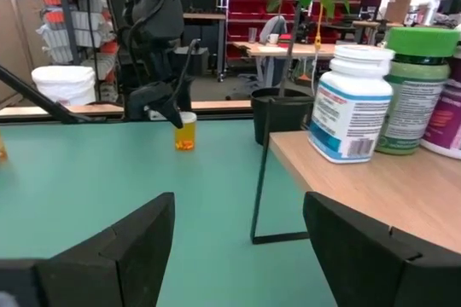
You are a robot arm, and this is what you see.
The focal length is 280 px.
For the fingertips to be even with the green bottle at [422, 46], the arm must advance 4.5 in.
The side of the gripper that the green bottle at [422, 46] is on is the right.
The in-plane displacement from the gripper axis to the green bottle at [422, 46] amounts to 5.5 in right and 2.3 in up.
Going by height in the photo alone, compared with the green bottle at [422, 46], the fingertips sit lower.
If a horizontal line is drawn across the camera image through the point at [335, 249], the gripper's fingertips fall above it.
